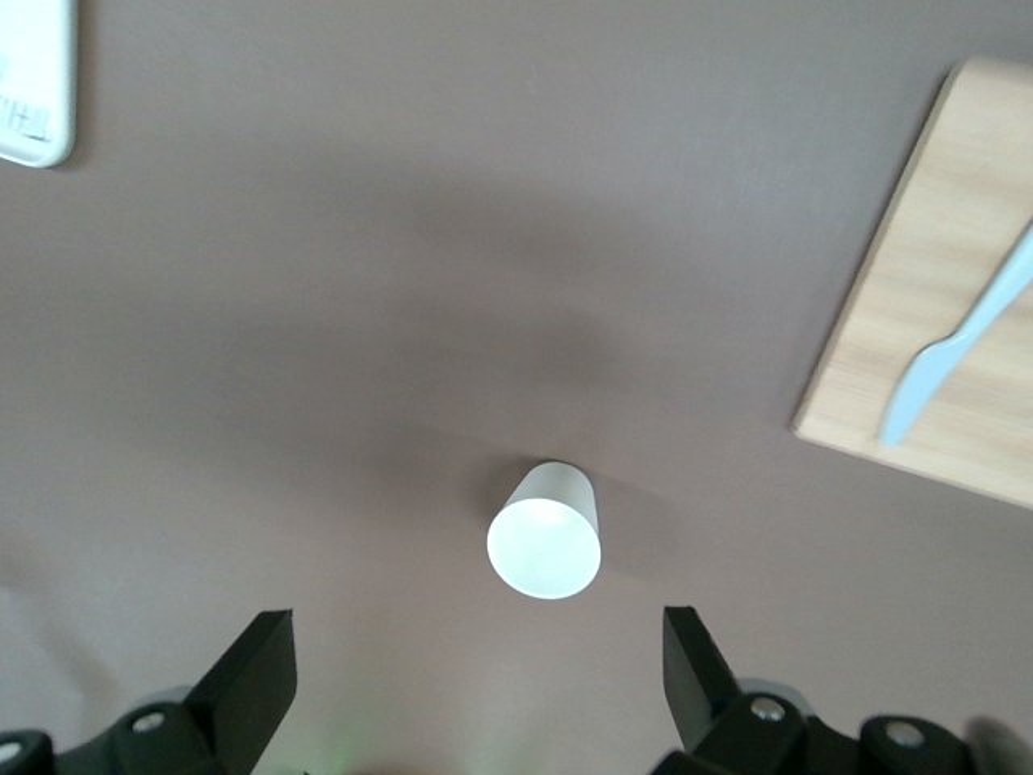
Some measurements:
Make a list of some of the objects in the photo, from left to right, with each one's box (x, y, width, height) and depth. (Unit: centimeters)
1. white plastic object: [487, 462, 115, 137], 41.7 cm
2. wooden cutting board: [796, 60, 237, 447], 36.9 cm
3. light blue knife: [880, 221, 153, 225], 40.2 cm

